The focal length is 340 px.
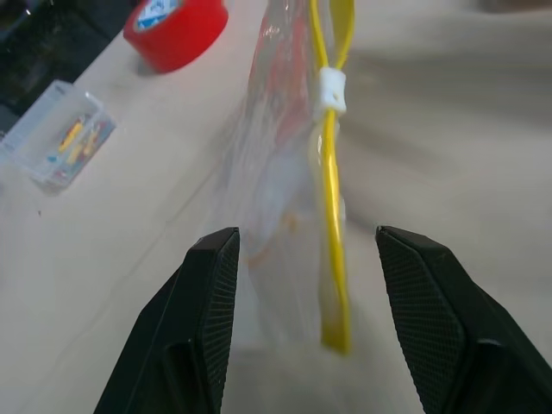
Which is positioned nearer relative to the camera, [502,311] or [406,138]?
[502,311]

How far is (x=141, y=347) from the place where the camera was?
6.0 cm

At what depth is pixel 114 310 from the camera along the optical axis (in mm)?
218

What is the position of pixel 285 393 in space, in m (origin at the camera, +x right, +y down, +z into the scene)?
(0.004, 0.068, 0.127)

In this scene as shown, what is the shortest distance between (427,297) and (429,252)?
11 millimetres

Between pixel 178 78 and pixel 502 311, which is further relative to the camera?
pixel 178 78

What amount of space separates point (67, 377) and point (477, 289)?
237 mm

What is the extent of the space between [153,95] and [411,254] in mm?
345

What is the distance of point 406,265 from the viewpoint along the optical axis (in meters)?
0.082

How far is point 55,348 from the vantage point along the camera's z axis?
0.744 feet

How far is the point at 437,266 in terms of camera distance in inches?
2.83

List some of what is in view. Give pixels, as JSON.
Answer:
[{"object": "clear plastic bag", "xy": [285, 172]}]

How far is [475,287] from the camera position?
0.219ft

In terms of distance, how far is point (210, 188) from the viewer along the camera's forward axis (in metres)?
0.231

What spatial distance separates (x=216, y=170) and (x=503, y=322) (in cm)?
20.1

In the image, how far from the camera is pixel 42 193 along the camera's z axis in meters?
0.366

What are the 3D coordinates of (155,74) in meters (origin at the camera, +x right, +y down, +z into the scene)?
(-0.134, -0.152, 0.380)

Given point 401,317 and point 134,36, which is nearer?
point 401,317
